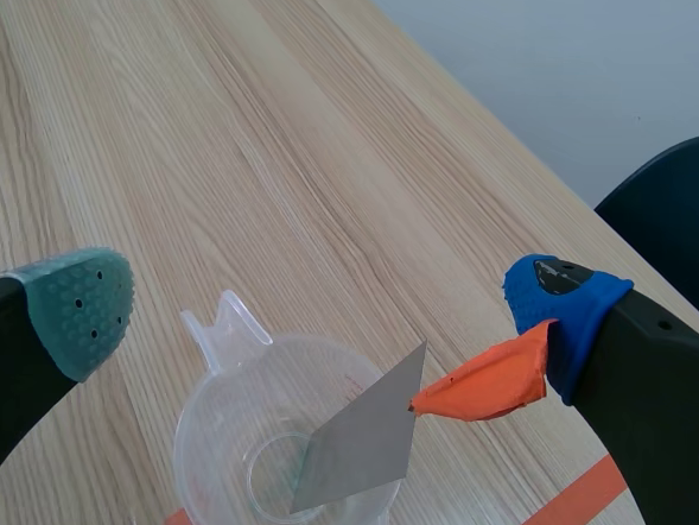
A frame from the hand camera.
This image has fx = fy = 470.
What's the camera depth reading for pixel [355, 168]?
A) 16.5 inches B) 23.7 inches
A
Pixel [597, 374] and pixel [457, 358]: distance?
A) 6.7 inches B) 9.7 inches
B
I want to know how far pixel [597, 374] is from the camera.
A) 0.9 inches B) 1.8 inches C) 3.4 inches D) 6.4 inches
C
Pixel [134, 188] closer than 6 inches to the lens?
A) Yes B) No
B
